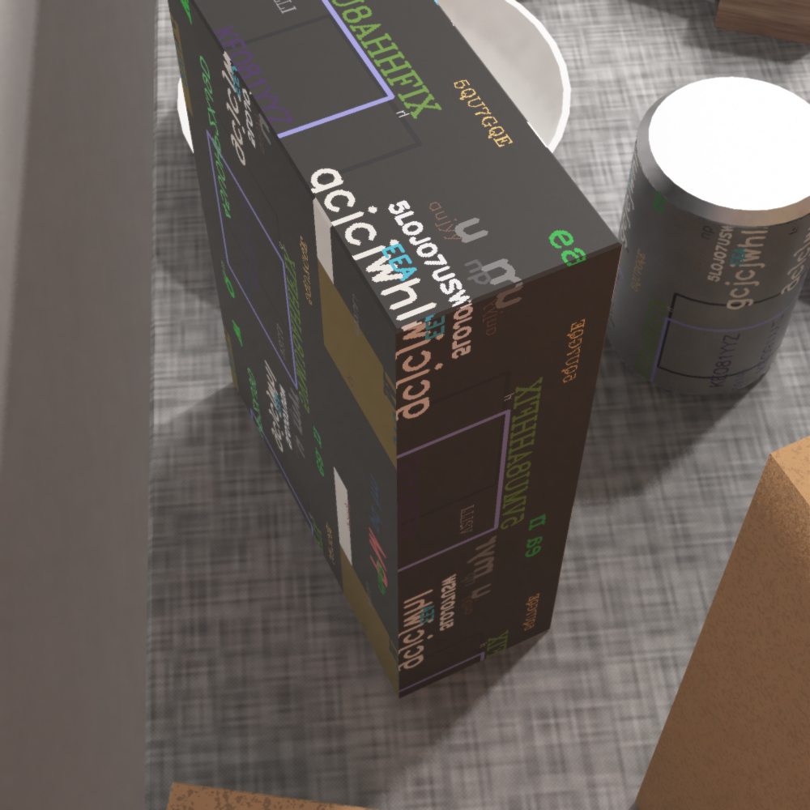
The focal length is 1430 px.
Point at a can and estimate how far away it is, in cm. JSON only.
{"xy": [713, 235], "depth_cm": 50.2}
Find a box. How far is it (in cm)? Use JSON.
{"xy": [401, 309], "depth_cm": 33.6}
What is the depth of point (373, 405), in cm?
37.9
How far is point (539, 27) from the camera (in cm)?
64.8
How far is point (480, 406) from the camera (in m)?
0.377
